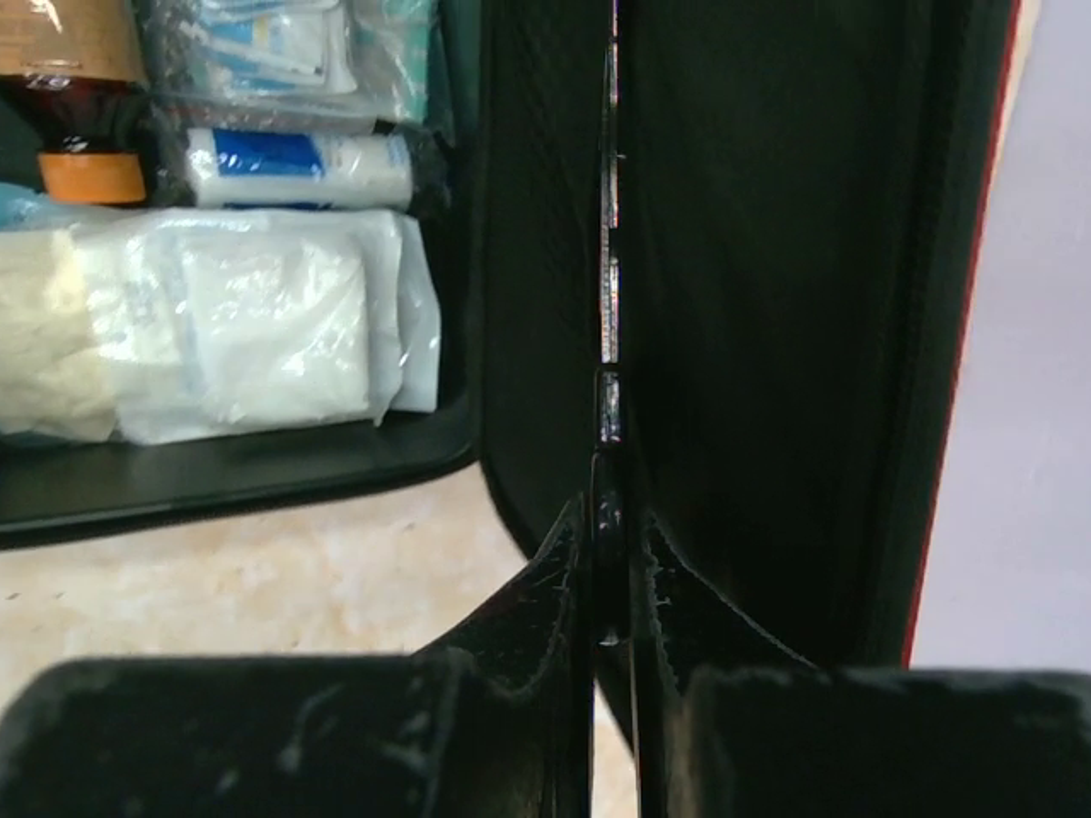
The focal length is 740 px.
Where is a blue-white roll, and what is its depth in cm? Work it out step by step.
Pixel: (297, 167)
Endpoints: (299, 206), (300, 135)
Span in pixels = √((300 - 299)² + (206 - 135)²) = 71 px
True span ≈ 2.8 cm
Distance = focal length × true span / span in pixels = 740 × 2.8 / 71 = 29.2 cm
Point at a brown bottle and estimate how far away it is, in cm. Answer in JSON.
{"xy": [58, 43], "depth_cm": 23.1}
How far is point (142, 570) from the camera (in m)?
0.336
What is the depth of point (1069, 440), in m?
0.494
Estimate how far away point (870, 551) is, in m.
0.112
